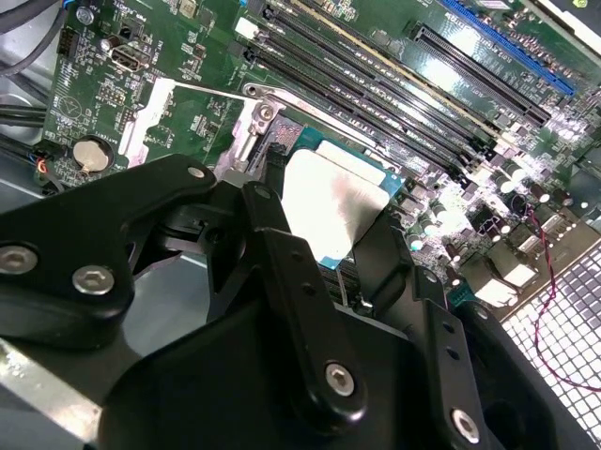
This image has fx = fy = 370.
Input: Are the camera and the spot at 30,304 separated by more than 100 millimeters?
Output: No.
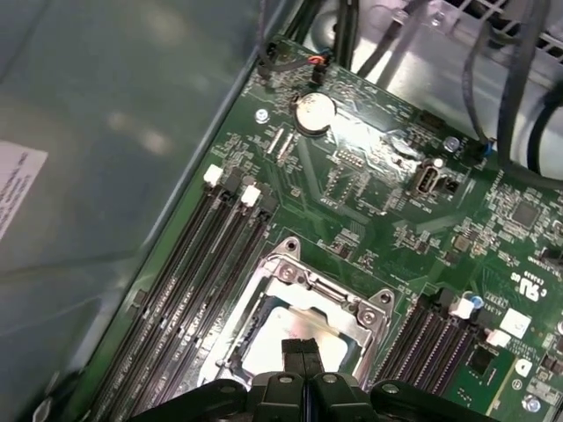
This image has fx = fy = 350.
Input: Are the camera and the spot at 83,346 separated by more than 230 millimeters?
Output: No.
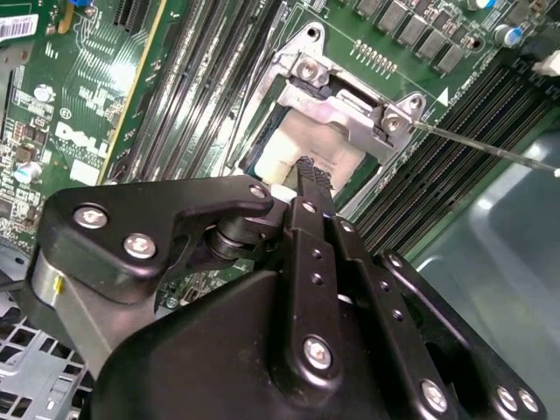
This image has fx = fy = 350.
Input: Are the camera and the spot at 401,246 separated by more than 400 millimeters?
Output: No.
